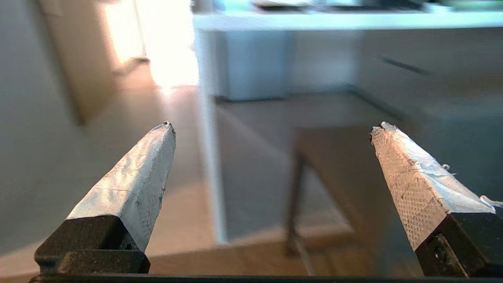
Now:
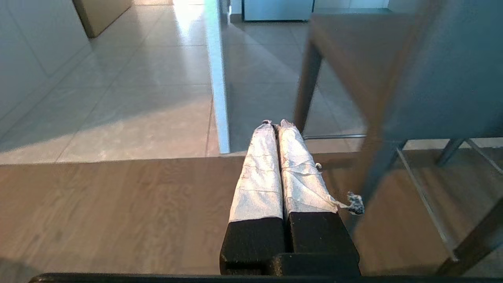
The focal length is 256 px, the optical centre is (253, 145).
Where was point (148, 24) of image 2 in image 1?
[135, 108]
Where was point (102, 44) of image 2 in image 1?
[91, 132]
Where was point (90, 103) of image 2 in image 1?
[78, 197]
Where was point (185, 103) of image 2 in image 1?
[176, 190]
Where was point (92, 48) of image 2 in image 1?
[81, 137]
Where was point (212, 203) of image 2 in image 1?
out of view
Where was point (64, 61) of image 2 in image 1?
[53, 155]
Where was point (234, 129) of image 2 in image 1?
[226, 215]
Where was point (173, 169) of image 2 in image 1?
[168, 268]
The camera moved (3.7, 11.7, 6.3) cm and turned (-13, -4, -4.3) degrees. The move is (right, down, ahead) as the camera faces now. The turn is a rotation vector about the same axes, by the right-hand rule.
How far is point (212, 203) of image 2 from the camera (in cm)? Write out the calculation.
Same point in image 1: out of view, so can't triangulate
Depth by eye ≈ 88.2 cm
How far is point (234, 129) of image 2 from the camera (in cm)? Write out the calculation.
Same point in image 1: (226, 215)
Lens distortion: small
Corrected for the turn = (226, 215) rotated by (13, 4, 4.3) degrees = (242, 154)
Parallax in y = 154 - 129 = 25 px
Pixels from centre = 154 - 145 = 9 px
Depth = (focal length · move down - pixels from centre · move ahead) / parallax = (256 · 11.7 - 9 · 6.3) / 25 = (2995.2 - 56.7) / 25 = 2938.5 / 25 = 117.5 cm
